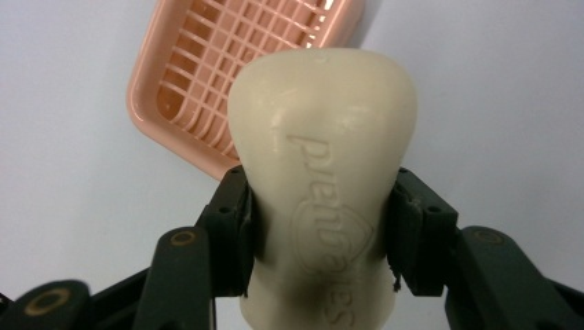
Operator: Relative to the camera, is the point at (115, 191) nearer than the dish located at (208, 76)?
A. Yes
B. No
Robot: B
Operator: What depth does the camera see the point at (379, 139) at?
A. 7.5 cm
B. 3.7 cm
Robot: A
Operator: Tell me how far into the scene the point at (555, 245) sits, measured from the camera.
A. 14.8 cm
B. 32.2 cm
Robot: A
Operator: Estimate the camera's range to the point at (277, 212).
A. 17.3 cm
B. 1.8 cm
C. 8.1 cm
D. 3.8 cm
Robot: C
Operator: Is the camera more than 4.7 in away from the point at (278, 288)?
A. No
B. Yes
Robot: A
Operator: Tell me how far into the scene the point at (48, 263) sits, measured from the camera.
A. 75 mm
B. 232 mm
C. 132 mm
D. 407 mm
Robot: B
